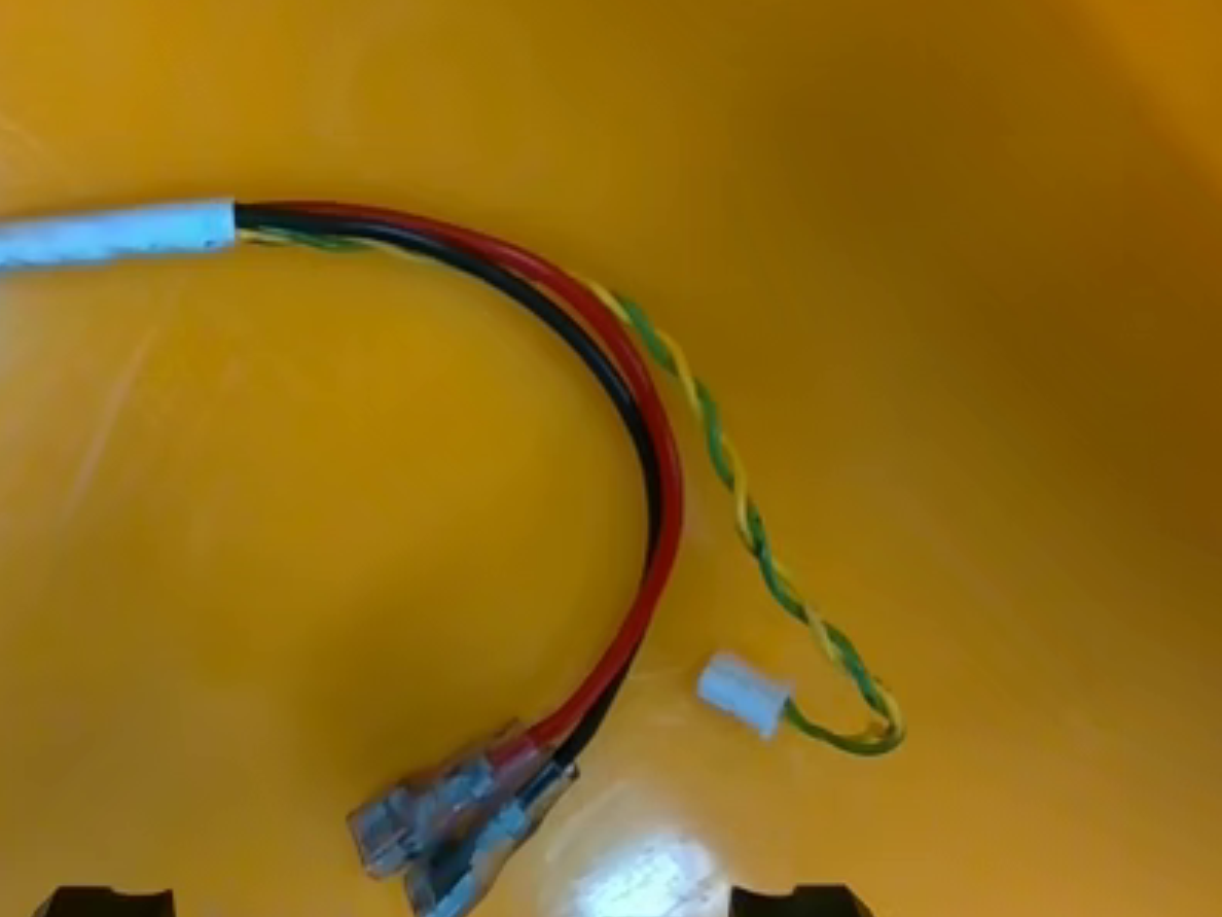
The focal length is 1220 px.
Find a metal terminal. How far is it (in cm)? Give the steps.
Location: (452, 878)
Opposite edges: (415, 915), (554, 762)
Span in the image = sqrt((554 - 415)^2 + (915 - 762)^2) = 207 px
Physical span ≈ 2.2 cm
Depth = focal length * physical span / span in the image = 1220 * 2.2 / 207 = 13.0 cm
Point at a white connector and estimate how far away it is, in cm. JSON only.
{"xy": [729, 686], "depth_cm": 12.4}
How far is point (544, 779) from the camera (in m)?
0.128
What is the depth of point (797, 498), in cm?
12.1
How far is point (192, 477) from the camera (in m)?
0.121
